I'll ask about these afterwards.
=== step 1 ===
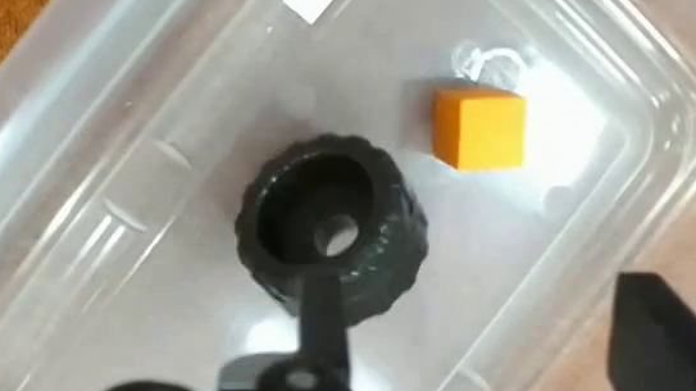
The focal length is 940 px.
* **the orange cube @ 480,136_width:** 32 mm.
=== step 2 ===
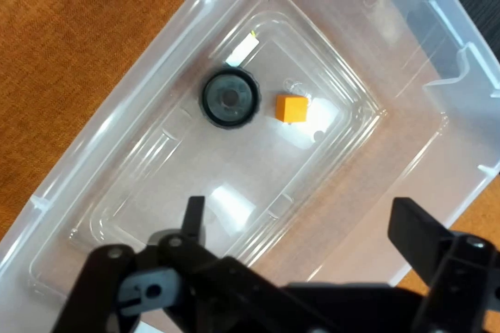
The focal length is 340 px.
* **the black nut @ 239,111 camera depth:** 342 mm.
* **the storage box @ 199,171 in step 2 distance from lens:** 368 mm.
